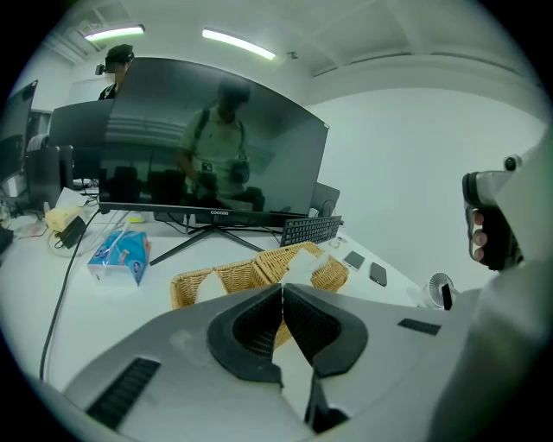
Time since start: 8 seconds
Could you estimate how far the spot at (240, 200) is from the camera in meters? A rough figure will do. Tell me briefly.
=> Close to 0.33 m.
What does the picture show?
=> A gripper is held over a white desk with electronics and other everyday items on it, in a room with ceiling lights.
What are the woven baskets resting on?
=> The woven baskets are on the white desk.
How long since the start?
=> It has been 8 seconds since the start.
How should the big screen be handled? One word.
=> Carefully
